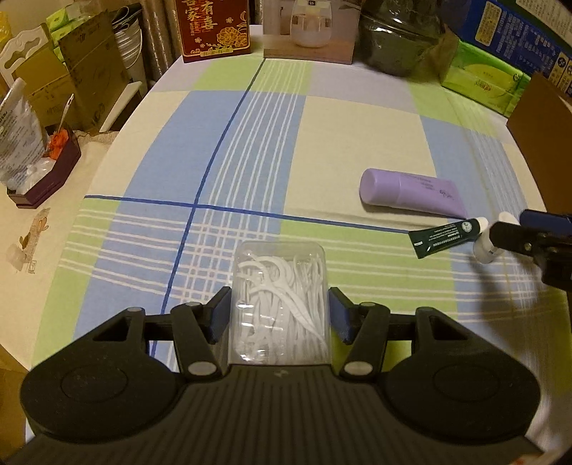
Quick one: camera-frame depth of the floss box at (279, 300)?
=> roughly 0.134 metres
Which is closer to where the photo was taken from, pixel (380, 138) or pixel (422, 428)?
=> pixel (422, 428)
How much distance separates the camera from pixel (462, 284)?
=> roughly 0.178 metres
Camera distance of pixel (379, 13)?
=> roughly 0.250 metres
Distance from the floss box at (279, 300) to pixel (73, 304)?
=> roughly 0.169 metres
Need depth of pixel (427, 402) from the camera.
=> roughly 0.044 metres
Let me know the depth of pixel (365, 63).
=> roughly 0.342 metres
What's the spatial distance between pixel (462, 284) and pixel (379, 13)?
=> roughly 0.338 metres
